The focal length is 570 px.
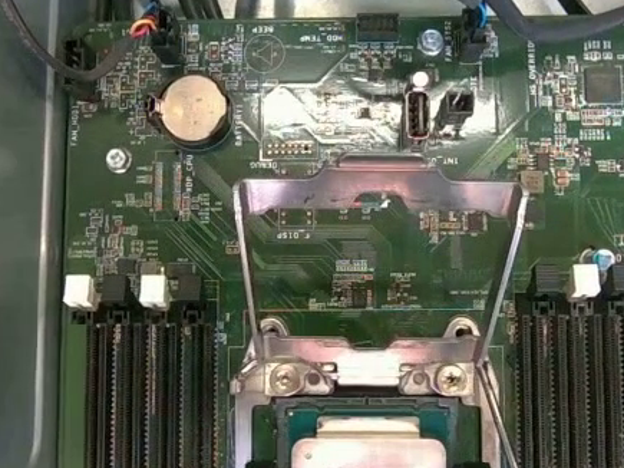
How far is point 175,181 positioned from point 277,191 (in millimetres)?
31

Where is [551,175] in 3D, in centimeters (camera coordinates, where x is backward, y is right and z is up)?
(-16.7, 7.1, 1.7)

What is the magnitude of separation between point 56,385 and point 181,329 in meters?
0.040

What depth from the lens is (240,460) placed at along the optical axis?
16.1 cm

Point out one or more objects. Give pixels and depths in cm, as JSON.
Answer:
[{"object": "cpu cover", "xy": [291, 194], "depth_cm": 16.4}, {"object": "round battery", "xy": [191, 108], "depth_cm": 17.0}]

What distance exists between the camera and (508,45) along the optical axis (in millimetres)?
173

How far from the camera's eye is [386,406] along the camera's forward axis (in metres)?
0.157

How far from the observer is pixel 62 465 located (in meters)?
0.163

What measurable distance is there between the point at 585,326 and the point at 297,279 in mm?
83

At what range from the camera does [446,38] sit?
17.4cm

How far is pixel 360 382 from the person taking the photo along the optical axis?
0.515 ft

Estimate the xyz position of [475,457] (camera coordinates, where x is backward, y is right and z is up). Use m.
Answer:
(-0.157, 0.046, -0.063)

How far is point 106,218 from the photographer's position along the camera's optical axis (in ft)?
0.567

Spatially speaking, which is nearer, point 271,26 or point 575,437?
point 575,437

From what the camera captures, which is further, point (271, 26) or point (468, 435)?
point (271, 26)

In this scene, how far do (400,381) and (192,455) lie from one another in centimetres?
6.3

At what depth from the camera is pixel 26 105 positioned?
16.0 centimetres
